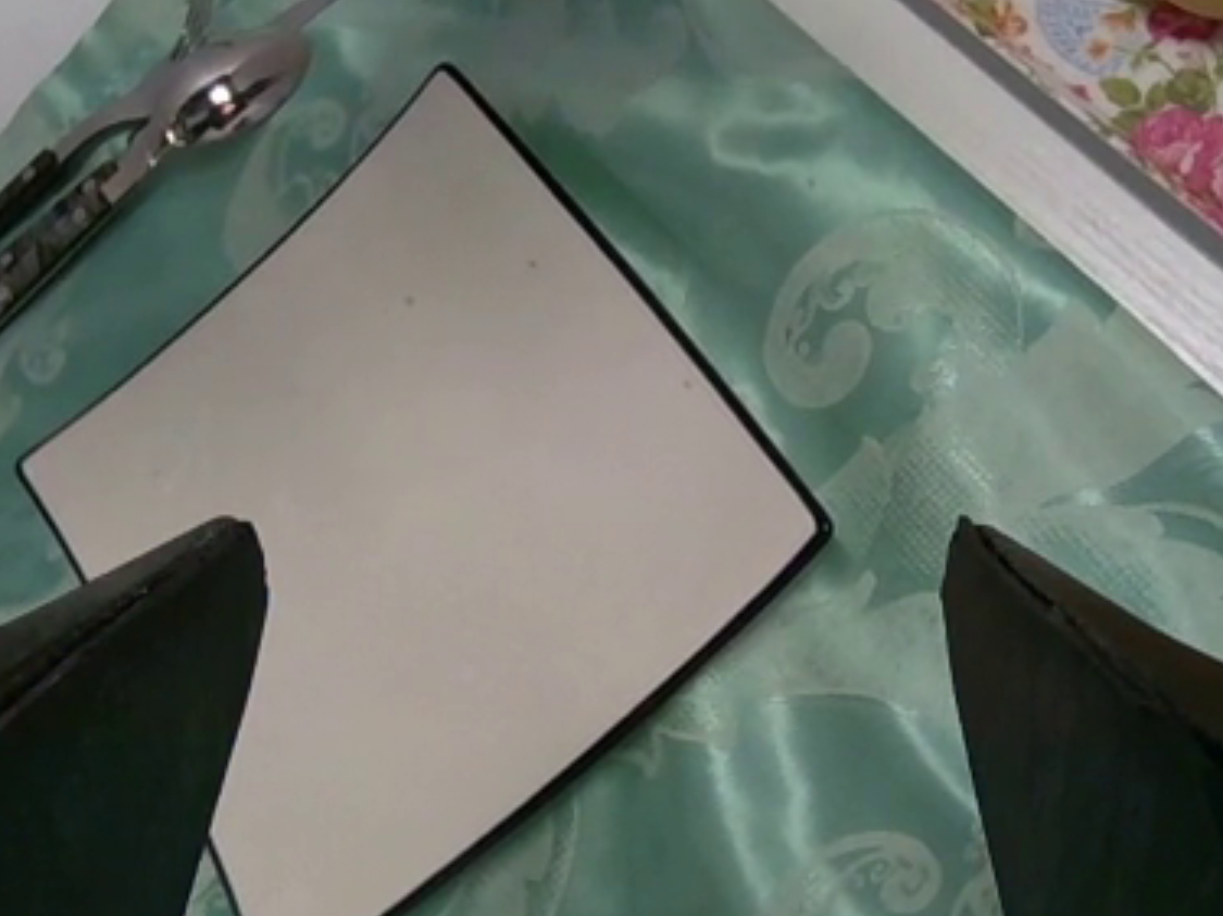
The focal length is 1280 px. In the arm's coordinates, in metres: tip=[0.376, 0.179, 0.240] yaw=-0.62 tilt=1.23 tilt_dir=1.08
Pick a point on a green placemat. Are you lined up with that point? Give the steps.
Green placemat: pixel (774, 839)
Spot straight below the gripper: (904, 714)
Offset right in the image ≈ -0.037 m
Offset up in the image ≈ -0.033 m
Image right, in the arm's axes = (cos(yaw), sin(yaw)) = (cos(-0.62), sin(-0.62)) = (0.814, -0.581)
Image up, in the arm's axes = (-sin(yaw), cos(yaw)) = (0.581, 0.814)
Move = offset right · image right + offset up · image up = -0.037 · (0.814, -0.581) + (-0.033) · (0.581, 0.814) = (-0.049, -0.005) m
New position = tip + move = (0.376, 0.179) + (-0.049, -0.005) = (0.327, 0.174) m
Distance to move = √((-0.049)² + (-0.005)²) = 0.049 m
Lined up (within 0.02 m)? 0.049 ≥ 0.02, so no
